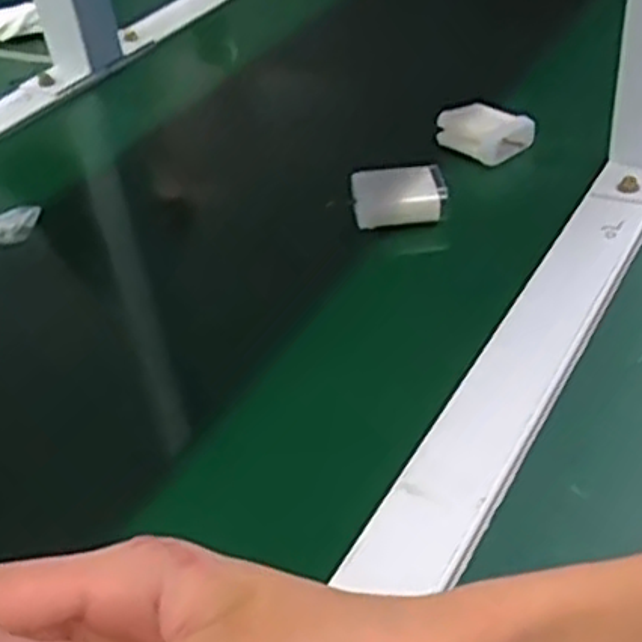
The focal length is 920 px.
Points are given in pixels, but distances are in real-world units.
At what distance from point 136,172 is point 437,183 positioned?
0.367m

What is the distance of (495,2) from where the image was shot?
3.288 ft

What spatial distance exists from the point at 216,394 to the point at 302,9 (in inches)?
23.82

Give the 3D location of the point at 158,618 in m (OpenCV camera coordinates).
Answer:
(-0.043, 0.079, 0.239)

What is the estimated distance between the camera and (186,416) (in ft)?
3.153

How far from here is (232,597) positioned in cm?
23.8

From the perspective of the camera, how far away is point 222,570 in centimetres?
24.4

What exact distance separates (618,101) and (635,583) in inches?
14.14

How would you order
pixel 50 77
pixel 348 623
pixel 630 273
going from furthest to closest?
pixel 50 77, pixel 630 273, pixel 348 623

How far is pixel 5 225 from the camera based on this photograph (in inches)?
21.79

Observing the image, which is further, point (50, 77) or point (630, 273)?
point (50, 77)

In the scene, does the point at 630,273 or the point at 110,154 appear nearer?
the point at 630,273

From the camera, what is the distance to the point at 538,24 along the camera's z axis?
0.991m

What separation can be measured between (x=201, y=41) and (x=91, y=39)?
1.907 feet

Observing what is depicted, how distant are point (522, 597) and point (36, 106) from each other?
1.945 ft

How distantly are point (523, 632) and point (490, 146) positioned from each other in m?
0.396

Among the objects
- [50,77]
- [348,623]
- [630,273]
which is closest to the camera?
[348,623]

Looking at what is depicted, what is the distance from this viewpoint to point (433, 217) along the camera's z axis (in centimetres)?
52.6

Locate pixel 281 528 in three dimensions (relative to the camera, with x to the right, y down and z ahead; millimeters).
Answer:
(-31, 161, 707)

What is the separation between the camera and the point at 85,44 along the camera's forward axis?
0.740m

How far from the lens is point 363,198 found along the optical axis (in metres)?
0.540

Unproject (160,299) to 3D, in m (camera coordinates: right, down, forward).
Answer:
(-0.147, -0.018, 0.877)
